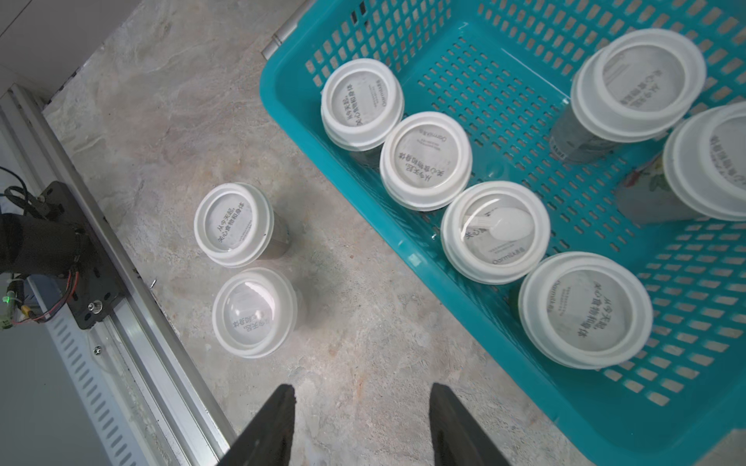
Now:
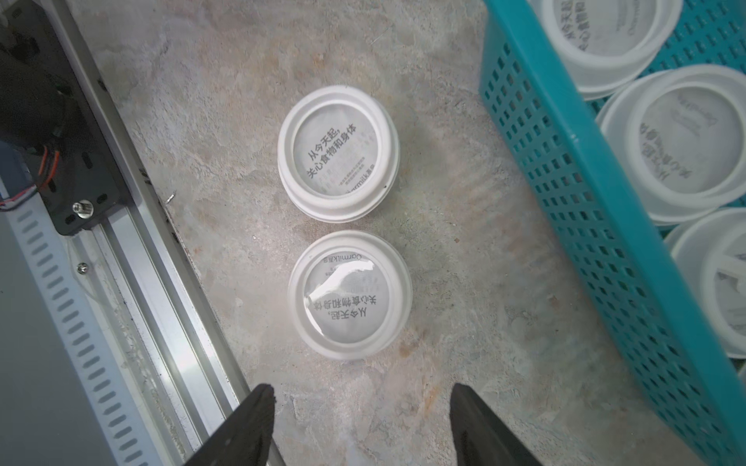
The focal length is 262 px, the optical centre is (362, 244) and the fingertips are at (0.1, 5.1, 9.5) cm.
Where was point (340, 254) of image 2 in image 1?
[241, 285]
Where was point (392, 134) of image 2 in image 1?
[261, 202]
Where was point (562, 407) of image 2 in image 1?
[462, 365]
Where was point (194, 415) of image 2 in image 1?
[186, 448]
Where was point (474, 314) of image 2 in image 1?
[377, 308]
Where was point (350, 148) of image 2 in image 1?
[242, 217]
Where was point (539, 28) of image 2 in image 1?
[305, 129]
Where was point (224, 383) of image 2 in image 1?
[204, 415]
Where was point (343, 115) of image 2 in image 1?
[234, 199]
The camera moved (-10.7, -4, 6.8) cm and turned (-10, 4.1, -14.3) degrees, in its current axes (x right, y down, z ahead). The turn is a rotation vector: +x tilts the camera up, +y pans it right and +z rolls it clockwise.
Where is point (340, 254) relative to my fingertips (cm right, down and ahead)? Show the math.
Match in image 1: (241, 285)
Lens distortion: small
Corrected for the turn = (241, 285) rotated by (10, -4.1, 14.3) degrees = (217, 206)
Shift in x = 217 - 340 = -123 px
Pixels from centre = 217 - 362 = -145 px
Depth = (focal length × move right - pixels from centre × move ahead) / shift = (262 × (-10.7) - (-145) × 6.8) / (-123) = (-2803.4 - (-986)) / (-123) = -1817.4 / (-123) = 14.8 cm
Right of the camera = (x - centre x) × depth / focal length = (340 - 362) × 14.8 / 262 = -1.2 cm
Down from the camera = (y - centre y) × depth / focal length = (254 - 244) × 14.8 / 262 = 0.6 cm
Offset = (right, down, depth) - fingertips = (-1.2, 0.6, 14.8) - (0.1, 5.1, 9.5) = (-1.3, -4.5, 5.3) cm
If I closed now, would that point be between the fingertips? no
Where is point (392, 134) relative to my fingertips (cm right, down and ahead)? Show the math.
Match in image 1: (261, 202)
Lens distortion: small
Corrected for the turn = (261, 202) rotated by (10, -4.1, 14.3) degrees = (254, 123)
Shift in x = 254 - 392 = -138 px
Pixels from centre = 254 - 362 = -108 px
Depth = (focal length × move right - pixels from centre × move ahead) / shift = (262 × (-10.7) - (-108) × 6.8) / (-138) = (-2803.4 - (-734.4)) / (-138) = -2069 / (-138) = 15.0 cm
Right of the camera ≈ 1.7 cm
Down from the camera ≈ -5.9 cm
Offset = (right, down, depth) - fingertips = (1.7, -5.9, 15.0) - (0.1, 5.1, 9.5) = (1.6, -11.0, 5.5) cm
If I closed now, would that point be between the fingertips? no
